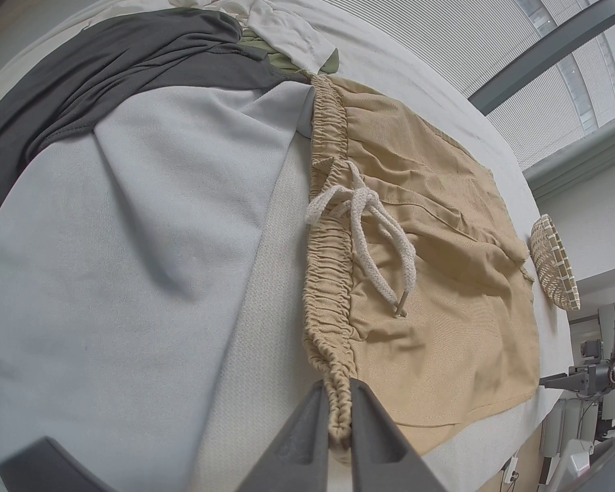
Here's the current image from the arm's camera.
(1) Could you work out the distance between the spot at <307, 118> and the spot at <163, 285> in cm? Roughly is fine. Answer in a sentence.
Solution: As the crow flies, the spot at <307, 118> to the spot at <163, 285> is 17 cm.
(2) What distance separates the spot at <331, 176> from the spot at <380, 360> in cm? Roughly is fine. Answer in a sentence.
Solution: The real-world distance between the spot at <331, 176> and the spot at <380, 360> is approximately 13 cm.
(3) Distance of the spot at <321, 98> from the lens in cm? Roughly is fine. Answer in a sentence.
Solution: From the viewpoint of this photo, the spot at <321, 98> is 17 cm away.
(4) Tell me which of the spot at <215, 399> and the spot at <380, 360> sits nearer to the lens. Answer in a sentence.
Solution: Of the spot at <215, 399> and the spot at <380, 360>, the camera is closer to the spot at <215, 399>.
